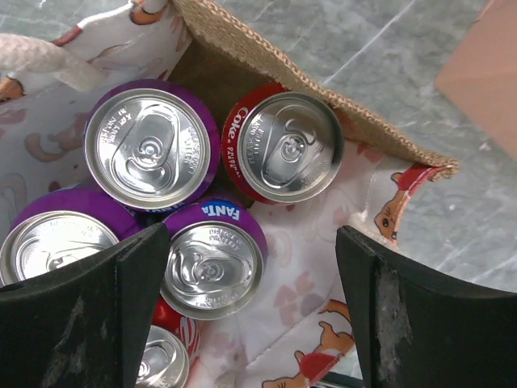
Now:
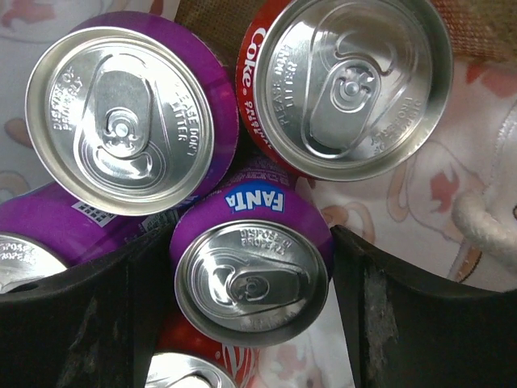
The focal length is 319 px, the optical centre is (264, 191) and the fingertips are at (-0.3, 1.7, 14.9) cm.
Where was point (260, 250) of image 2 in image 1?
[220, 245]
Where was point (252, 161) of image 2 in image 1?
[215, 188]
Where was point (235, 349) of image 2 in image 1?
[189, 328]
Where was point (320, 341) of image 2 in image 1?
[246, 325]
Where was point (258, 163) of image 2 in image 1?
[221, 192]
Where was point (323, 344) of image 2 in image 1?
[248, 328]
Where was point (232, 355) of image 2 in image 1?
[186, 333]
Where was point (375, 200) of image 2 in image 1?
[294, 228]
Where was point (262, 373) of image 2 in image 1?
[202, 356]
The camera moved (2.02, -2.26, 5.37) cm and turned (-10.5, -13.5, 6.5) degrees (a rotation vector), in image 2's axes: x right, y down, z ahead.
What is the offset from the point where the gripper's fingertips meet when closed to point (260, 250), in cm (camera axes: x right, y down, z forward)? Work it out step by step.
Same point in image 1: (220, 245)
Lens distortion: small
Without the rotation = (220, 245) rotated by (10.5, 13.5, -6.5) degrees = (299, 186)
Shift in y = 186 - 250 = -64 px
Pixels from centre = 186 - 191 = -5 px
Depth = (focal length * move down - pixels from centre * move ahead) / shift = (319 * (-2.26) - (-5) * 5.37) / (-64) = (-720.94 - (-26.85)) / (-64) = -694.09 / (-64) = 10.8 cm
Right of the camera = (x - centre x) * depth / focal length = (260 - 264) * 10.8 / 319 = -0.1 cm
Down from the camera = (y - centre y) * depth / focal length = (250 - 191) * 10.8 / 319 = 2.0 cm
From the fingertips = (right, down, depth) - fingertips = (-0.1, 2.0, 10.8) - (-0.3, 1.7, 14.9) = (0.2, 0.3, -4.1) cm
Between the fingers? no
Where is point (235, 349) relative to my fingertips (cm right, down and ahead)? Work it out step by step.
Same point in image 1: (189, 328)
Lens distortion: small
Without the rotation = (189, 328) rotated by (10.5, 13.5, -6.5) degrees = (279, 264)
Shift in y = 264 - 349 = -85 px
Pixels from centre = 264 - 191 = 73 px
Depth = (focal length * move down - pixels from centre * move ahead) / shift = (319 * (-2.26) - 73 * 5.37) / (-85) = (-720.94 - 392.01) / (-85) = -1112.95 / (-85) = 13.1 cm
Right of the camera = (x - centre x) * depth / focal length = (235 - 264) * 13.1 / 319 = -1.2 cm
Down from the camera = (y - centre y) * depth / focal length = (349 - 191) * 13.1 / 319 = 6.5 cm
From the fingertips = (right, down, depth) - fingertips = (-1.2, 6.5, 13.1) - (-0.3, 1.7, 14.9) = (-0.9, 4.8, -1.8) cm
Between the fingers? maybe
